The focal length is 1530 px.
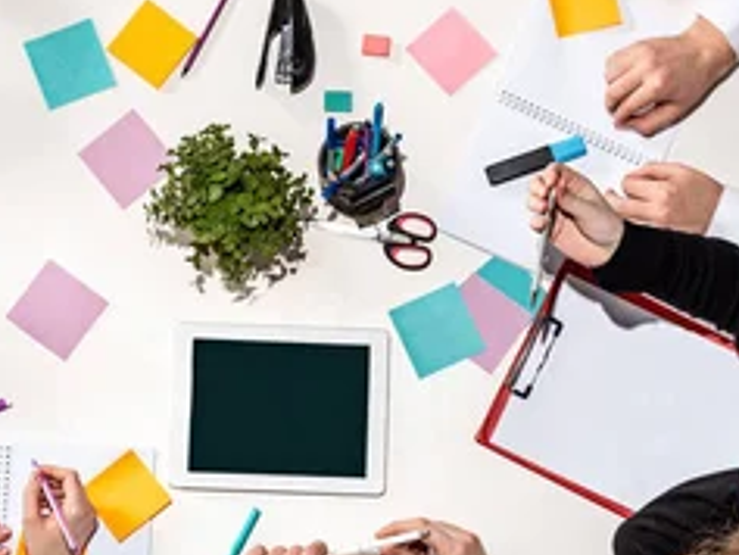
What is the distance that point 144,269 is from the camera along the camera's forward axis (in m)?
1.77

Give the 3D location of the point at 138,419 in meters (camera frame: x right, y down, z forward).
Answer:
(-0.27, 0.16, 1.74)

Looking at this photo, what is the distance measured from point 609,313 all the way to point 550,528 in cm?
26

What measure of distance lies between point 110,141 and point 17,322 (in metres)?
0.24

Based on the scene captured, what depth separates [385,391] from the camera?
1770 mm

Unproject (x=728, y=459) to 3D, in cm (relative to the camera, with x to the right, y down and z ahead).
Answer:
(41, 21, 181)

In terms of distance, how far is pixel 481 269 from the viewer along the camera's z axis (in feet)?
5.98

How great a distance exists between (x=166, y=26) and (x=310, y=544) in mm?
639

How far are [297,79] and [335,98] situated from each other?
5cm

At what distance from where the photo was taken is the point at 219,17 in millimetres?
1843

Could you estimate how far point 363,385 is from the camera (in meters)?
1.77

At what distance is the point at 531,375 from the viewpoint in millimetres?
1794

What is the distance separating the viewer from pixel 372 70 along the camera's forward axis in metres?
1.85

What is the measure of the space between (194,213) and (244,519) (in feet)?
1.17

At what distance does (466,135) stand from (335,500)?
0.46 metres

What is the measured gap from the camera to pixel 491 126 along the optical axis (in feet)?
6.10

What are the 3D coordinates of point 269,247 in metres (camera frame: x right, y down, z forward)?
(-0.11, -0.03, 1.69)

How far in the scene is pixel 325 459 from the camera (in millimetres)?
1748
